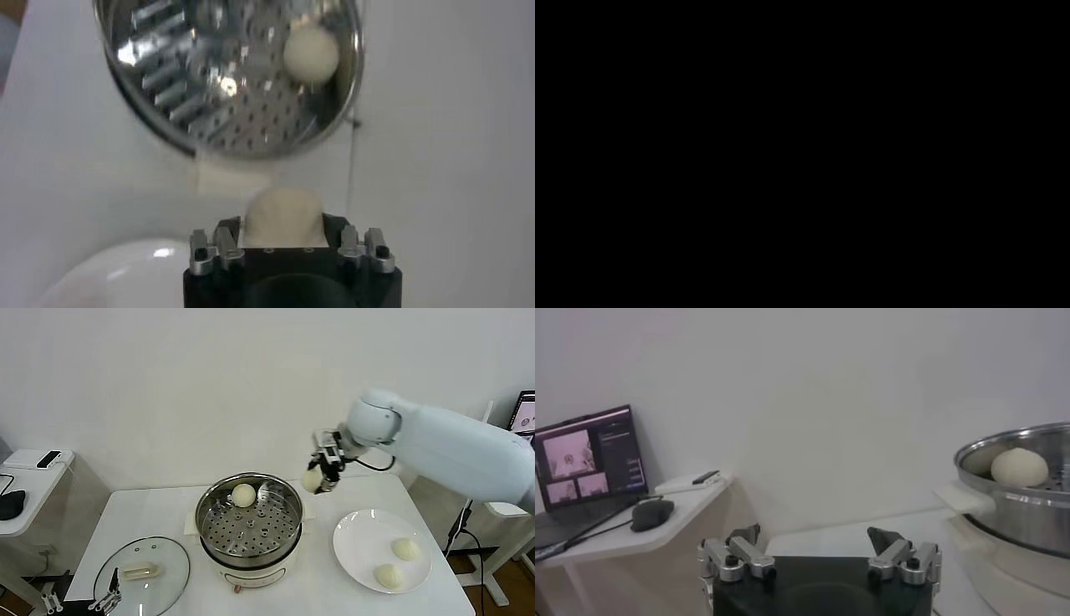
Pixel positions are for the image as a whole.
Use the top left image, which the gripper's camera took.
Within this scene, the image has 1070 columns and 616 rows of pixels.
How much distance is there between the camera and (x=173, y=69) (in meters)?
0.318

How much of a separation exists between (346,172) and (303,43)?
0.308m

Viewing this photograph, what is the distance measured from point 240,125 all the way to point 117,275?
0.935ft

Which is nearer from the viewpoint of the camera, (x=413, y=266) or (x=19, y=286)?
(x=19, y=286)

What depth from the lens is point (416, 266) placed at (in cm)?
63.4

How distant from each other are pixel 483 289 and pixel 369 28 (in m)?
0.733

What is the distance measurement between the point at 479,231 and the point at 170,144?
831mm

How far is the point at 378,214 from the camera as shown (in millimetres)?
601

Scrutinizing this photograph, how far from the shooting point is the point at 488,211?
756 mm

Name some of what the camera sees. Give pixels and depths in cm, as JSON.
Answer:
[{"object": "held bun", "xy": [283, 216], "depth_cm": 22.2}, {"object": "steamer", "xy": [217, 83], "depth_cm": 33.9}]

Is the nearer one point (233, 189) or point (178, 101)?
point (233, 189)

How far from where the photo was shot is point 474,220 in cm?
73.3

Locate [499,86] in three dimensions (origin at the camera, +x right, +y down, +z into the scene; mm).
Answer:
(677, -215, 802)

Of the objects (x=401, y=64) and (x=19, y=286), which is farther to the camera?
(x=401, y=64)

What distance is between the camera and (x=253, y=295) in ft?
0.431

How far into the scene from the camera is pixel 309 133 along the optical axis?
372 millimetres

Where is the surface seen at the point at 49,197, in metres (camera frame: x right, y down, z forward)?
(-0.306, 0.054, 0.379)

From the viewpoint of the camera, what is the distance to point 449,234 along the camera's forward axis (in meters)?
0.689
